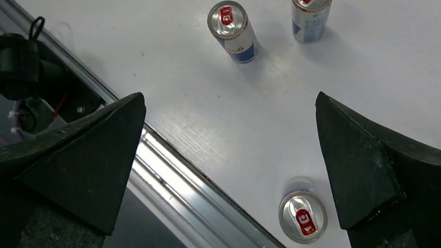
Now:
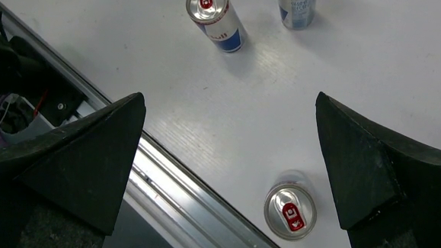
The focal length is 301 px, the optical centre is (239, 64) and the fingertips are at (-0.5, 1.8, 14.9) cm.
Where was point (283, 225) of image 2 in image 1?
[296, 229]
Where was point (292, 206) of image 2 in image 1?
[305, 212]
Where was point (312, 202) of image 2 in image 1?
[323, 209]
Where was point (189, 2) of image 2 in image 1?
[210, 18]
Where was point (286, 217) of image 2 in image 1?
[299, 222]
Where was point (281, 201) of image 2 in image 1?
[294, 207]
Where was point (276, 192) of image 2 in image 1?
[289, 199]
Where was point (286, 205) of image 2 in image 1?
[299, 211]
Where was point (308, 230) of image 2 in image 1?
[320, 234]
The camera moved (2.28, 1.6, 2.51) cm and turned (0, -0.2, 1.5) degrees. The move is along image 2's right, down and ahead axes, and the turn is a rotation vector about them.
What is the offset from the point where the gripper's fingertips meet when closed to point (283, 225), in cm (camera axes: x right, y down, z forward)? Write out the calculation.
Match in image 1: (296, 229)
Lens distortion: small
Without the rotation = (296, 229) rotated by (0, 0.2, -1.5) degrees = (301, 228)
Parallax in x = 301 - 283 = 18 px
Pixels from centre = 301 - 239 = 62 px
Depth = (focal length * move right - pixels from centre * move ahead) / parallax = (301 * 2.28 - 62 * 2.51) / 18 = (686.28 - 155.62) / 18 = 530.66 / 18 = 29.5 cm
Right of the camera: about 4.4 cm
Down from the camera: about 16.0 cm
From the fingertips = (right, down, depth) - fingertips = (4.4, 16.0, 29.5) - (-0.5, 1.8, 14.9) = (4.9, 14.2, 14.6) cm
Would closing now pinch that exact spot? no
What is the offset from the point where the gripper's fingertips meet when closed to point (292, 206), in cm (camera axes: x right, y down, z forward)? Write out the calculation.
Match in image 1: (305, 212)
Lens distortion: small
Without the rotation = (305, 212) rotated by (0, 0.2, -1.5) degrees = (310, 210)
Parallax in x = 310 - 292 = 18 px
Pixels from centre = 310 - 239 = 71 px
Depth = (focal length * move right - pixels from centre * move ahead) / parallax = (301 * 2.28 - 71 * 2.51) / 18 = (686.28 - 178.21) / 18 = 508.07 / 18 = 28.2 cm
Right of the camera = (x - centre x) * depth / focal length = (292 - 239) * 28.2 / 301 = 5.0 cm
Down from the camera = (y - centre y) * depth / focal length = (206 - 64) * 28.2 / 301 = 13.3 cm
From the fingertips = (right, down, depth) - fingertips = (5.0, 13.3, 28.2) - (-0.5, 1.8, 14.9) = (5.5, 11.5, 13.3) cm
Would closing now pinch that exact spot? no
